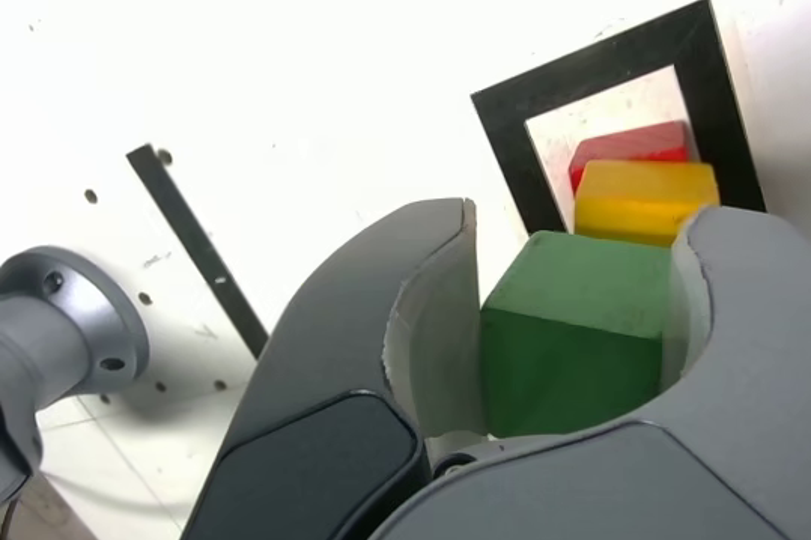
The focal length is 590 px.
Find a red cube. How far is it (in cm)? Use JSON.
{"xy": [659, 142], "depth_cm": 21.0}
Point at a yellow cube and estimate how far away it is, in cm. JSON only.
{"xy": [640, 214], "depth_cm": 16.2}
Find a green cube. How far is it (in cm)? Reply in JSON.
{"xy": [604, 355], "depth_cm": 12.0}
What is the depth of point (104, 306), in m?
0.349
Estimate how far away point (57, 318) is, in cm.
34.2
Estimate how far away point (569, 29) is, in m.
0.226
